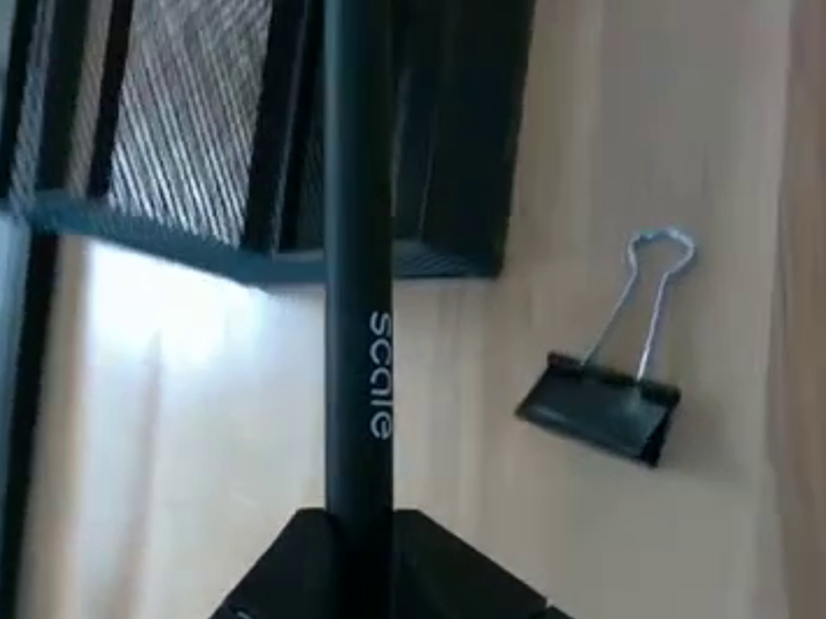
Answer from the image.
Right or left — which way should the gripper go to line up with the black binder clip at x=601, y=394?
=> Right.
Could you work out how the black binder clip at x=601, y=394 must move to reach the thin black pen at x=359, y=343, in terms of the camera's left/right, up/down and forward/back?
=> Left by 69 millimetres, up by 3 millimetres, back by 100 millimetres.
